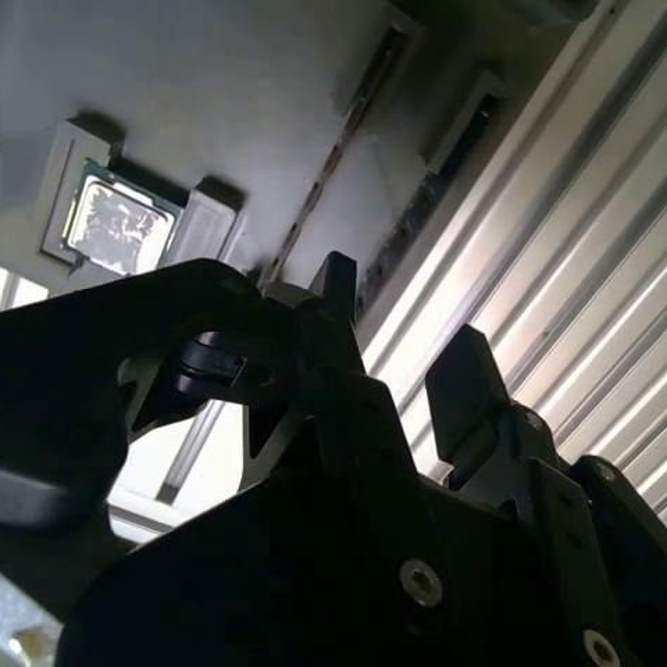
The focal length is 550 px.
[request] I need the width of the square silver processor. Give it in cm. Use a full sentence.
[reply] Edge to edge, the square silver processor spans 3.5 cm.
[request] How far is the square silver processor from where the picture was taken? Give it in cm. Use a full sentence.
[reply] Relative to the camera, the square silver processor sits at a depth of 20.0 cm.
